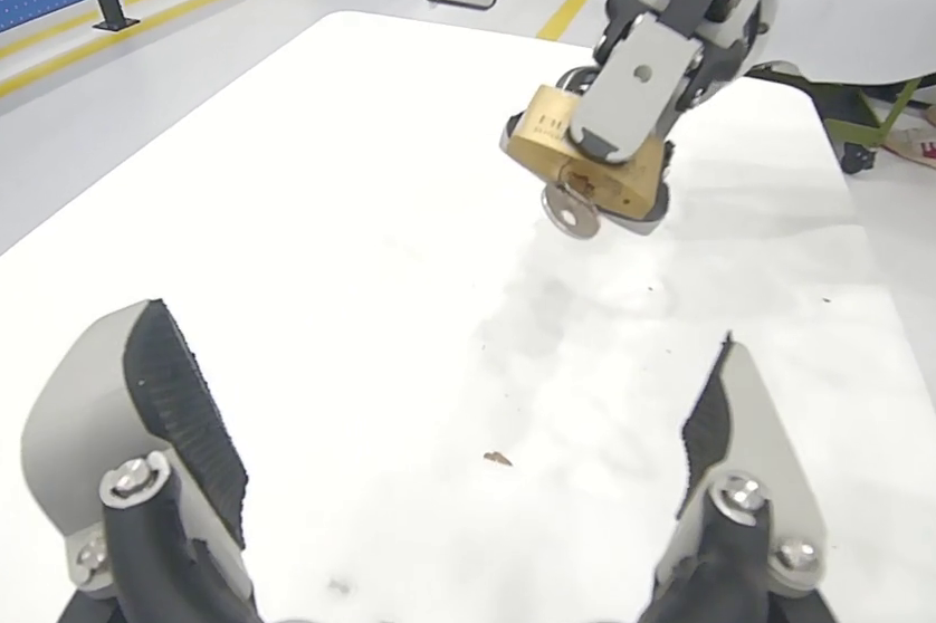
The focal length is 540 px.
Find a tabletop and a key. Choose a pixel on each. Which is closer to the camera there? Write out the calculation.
Tabletop: at (345, 305), depth ≈ 33.0 cm
Key: at (570, 216), depth ≈ 15.3 cm
Compare the depths: 15.3 < 33.0
Closer to the camera: key
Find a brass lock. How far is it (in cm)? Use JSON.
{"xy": [618, 192], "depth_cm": 15.1}
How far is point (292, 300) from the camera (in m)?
0.33
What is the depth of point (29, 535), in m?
0.22
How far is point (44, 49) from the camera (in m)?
1.94
